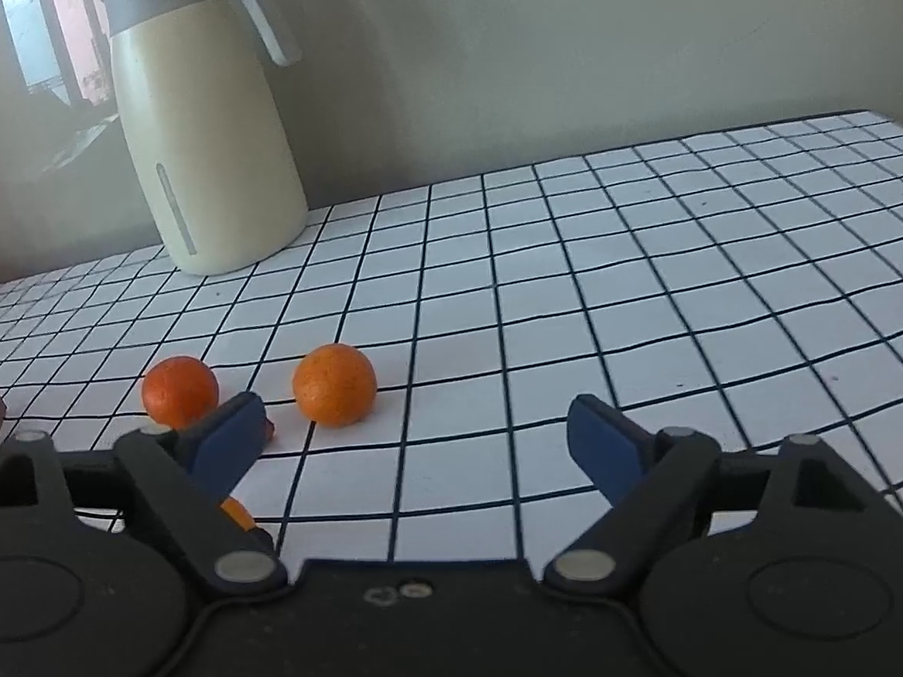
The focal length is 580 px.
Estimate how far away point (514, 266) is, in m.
0.359
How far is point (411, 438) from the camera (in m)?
0.247
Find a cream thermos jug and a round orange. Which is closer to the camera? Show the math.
Cream thermos jug: pixel (200, 122), depth ≈ 40.6 cm
Round orange: pixel (334, 381), depth ≈ 25.2 cm
Compare the depths: 25.2 < 40.6
Answer: round orange
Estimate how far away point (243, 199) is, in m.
0.437
